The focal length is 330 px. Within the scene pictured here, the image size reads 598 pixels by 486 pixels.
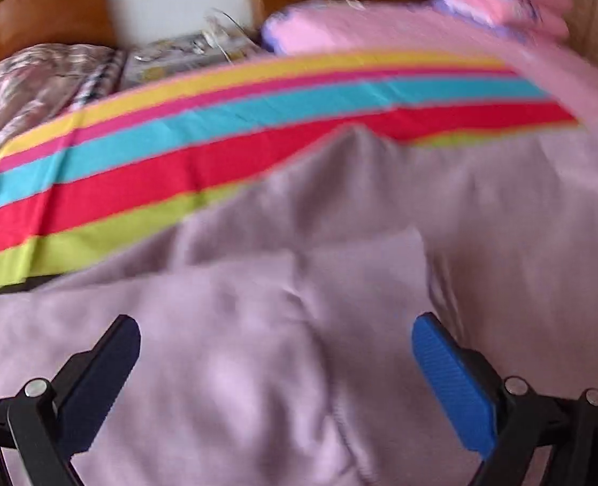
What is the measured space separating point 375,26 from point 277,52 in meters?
0.371

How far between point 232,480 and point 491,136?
352 millimetres

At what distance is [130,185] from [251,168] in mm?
100

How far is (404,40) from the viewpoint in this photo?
785 millimetres

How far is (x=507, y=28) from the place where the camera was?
959 mm

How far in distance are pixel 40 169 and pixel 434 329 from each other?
367 millimetres

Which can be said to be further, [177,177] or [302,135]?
[302,135]

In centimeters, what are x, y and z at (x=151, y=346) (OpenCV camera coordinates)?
(-7.3, 5.3, 15.0)

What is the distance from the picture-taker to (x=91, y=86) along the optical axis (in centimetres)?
84.0

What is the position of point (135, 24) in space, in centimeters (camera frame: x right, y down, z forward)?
(-69.9, -94.6, 107.9)

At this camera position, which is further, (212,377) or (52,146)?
(52,146)

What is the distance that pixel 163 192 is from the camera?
236 millimetres

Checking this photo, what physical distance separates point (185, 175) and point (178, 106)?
4.87 inches

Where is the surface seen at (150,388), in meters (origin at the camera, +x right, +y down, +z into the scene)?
(-0.072, 0.073, 0.140)

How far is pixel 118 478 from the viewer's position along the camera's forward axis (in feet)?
0.360

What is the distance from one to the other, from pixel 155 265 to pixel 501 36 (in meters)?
1.461

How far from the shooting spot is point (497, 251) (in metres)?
0.184

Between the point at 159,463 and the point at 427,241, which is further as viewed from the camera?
the point at 427,241

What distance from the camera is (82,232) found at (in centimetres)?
21.1

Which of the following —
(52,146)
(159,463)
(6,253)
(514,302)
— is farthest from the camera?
(52,146)

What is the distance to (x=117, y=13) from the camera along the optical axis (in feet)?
3.283

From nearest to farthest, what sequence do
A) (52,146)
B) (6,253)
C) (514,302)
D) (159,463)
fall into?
(159,463), (514,302), (6,253), (52,146)

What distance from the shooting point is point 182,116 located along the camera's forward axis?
304 millimetres
